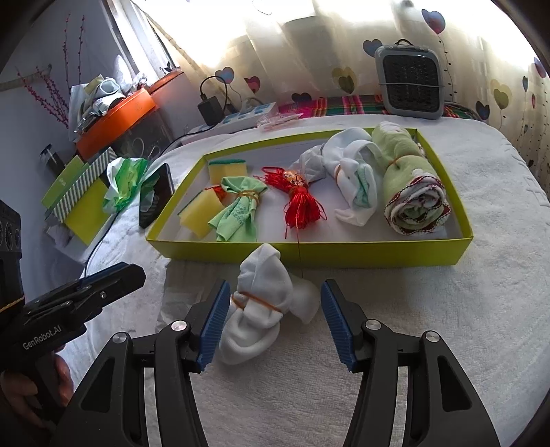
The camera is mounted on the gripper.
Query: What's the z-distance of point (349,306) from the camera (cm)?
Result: Maybe 9 cm.
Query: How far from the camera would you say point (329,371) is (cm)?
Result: 11 cm or so.
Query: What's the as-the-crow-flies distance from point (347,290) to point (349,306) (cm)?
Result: roughly 5 cm
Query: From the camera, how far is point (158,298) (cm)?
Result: About 19 cm.
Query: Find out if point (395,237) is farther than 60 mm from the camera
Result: Yes.
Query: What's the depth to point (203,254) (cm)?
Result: About 18 cm.
